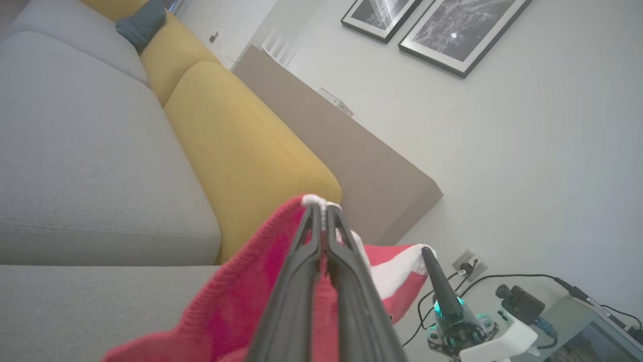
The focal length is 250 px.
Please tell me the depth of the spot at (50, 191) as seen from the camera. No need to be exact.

I'd estimate 0.45m.

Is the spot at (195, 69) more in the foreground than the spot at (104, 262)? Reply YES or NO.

NO.

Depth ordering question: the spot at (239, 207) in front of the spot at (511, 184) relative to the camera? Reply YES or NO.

YES.

